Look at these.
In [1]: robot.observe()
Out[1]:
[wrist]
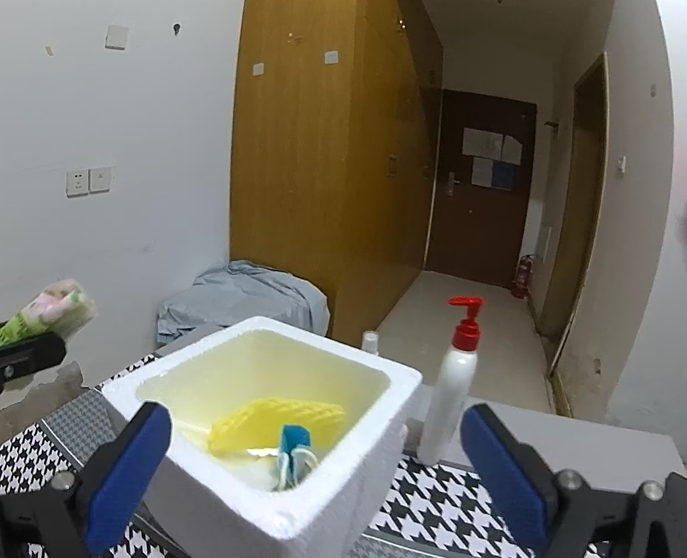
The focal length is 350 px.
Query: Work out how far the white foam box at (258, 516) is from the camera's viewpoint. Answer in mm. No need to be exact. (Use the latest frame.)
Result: 128
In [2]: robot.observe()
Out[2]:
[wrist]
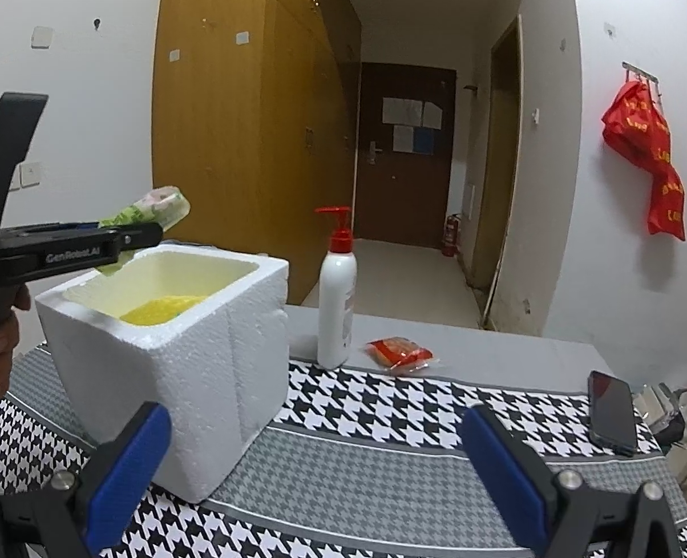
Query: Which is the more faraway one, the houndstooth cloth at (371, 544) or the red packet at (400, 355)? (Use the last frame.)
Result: red packet
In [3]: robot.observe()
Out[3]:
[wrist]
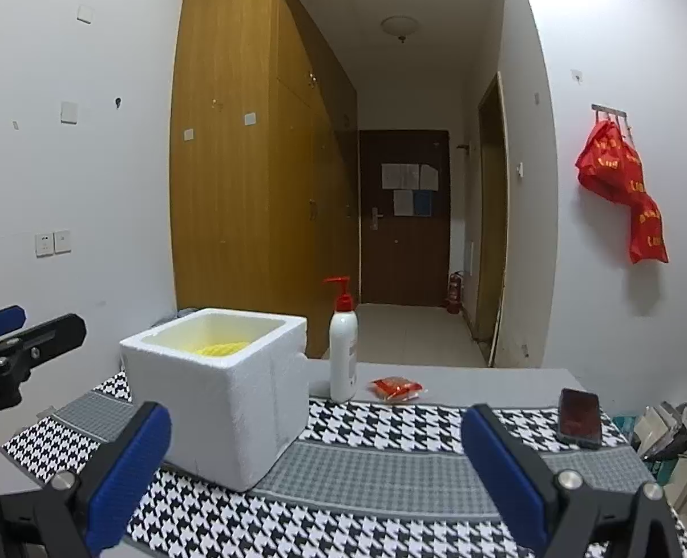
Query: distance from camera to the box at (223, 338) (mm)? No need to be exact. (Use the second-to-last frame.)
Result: 233
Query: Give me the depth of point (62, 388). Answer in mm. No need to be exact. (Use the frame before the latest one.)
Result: 325
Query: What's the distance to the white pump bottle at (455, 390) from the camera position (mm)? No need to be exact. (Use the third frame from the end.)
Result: 328
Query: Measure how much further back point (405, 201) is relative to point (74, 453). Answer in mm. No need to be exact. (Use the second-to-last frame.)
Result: 3553
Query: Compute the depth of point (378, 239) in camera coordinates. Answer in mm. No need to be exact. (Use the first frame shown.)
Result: 2006
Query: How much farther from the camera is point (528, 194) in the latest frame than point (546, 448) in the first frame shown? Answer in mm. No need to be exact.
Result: 1213
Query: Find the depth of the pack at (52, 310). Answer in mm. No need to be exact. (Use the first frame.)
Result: 129
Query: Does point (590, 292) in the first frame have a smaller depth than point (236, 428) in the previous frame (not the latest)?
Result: no
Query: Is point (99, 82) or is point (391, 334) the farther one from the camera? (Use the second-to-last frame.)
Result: point (99, 82)
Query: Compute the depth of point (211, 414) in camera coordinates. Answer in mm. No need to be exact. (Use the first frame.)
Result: 278
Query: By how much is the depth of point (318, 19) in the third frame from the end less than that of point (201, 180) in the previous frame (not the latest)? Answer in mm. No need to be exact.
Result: 259
